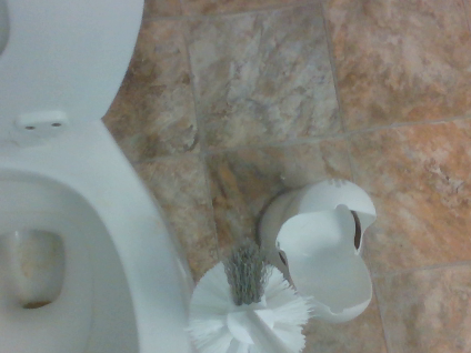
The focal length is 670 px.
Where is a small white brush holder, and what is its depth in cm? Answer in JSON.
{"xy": [311, 229], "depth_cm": 81.3}
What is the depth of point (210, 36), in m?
0.971
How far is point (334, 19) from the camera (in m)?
0.969
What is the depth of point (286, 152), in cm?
93.8
